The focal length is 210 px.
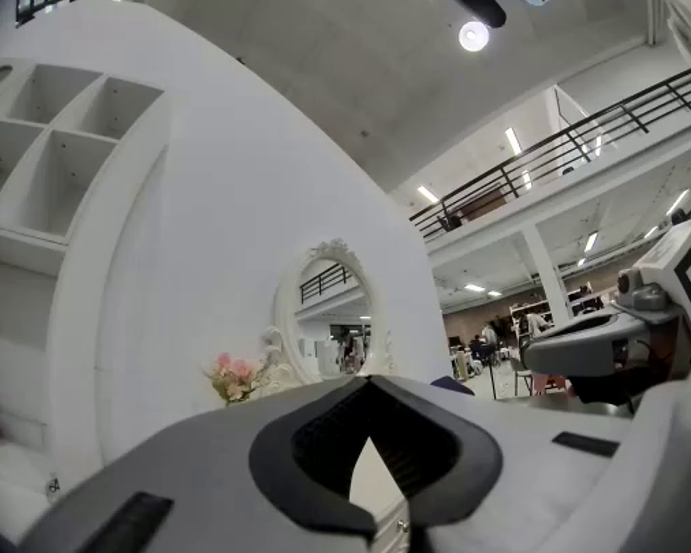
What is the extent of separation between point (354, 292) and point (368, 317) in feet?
0.494

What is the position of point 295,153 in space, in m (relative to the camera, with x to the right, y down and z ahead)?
(-0.317, -0.748, 1.139)

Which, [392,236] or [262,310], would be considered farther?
[392,236]

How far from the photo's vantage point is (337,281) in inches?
40.91

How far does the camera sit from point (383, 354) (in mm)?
977

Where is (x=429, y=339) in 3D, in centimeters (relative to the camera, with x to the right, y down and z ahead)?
(57.3, 44.0, 132.0)

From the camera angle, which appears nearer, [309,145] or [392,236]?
[309,145]

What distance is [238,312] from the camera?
685 millimetres

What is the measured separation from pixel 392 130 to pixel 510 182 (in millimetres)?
2898

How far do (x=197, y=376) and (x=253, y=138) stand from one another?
1142 mm

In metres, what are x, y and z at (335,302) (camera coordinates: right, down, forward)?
(-0.050, 0.124, 0.984)

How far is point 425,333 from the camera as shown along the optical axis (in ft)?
4.310

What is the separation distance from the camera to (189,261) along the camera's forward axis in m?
0.629

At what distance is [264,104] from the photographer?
1109 millimetres

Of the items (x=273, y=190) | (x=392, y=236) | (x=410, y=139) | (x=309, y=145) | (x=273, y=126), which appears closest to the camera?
(x=273, y=190)

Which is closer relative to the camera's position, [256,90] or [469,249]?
[256,90]

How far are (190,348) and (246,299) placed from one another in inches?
9.85

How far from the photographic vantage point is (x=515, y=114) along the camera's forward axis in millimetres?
2865

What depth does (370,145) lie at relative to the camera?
4.509 metres

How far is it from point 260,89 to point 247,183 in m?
0.975

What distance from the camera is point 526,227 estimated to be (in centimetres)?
224.9

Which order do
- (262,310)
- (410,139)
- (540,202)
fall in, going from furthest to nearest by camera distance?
1. (410,139)
2. (540,202)
3. (262,310)

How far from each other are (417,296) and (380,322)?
502 millimetres
